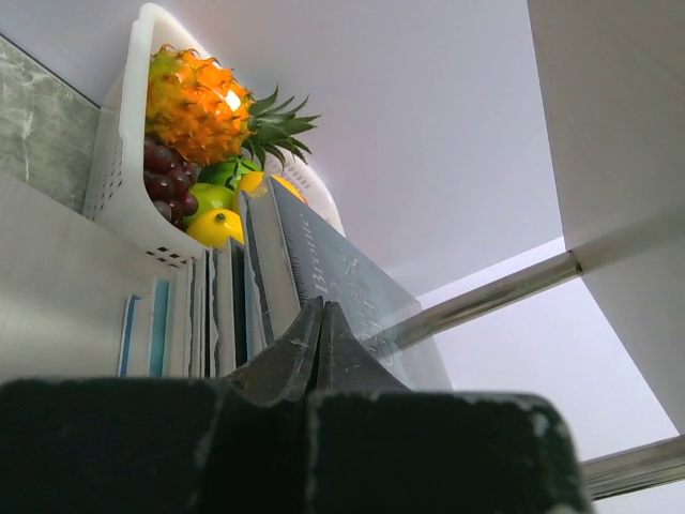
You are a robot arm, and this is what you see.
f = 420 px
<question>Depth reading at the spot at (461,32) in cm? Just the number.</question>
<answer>43.7</answer>
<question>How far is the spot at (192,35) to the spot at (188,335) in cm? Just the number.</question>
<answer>32.6</answer>
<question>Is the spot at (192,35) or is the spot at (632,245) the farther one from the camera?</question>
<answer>spot at (192,35)</answer>
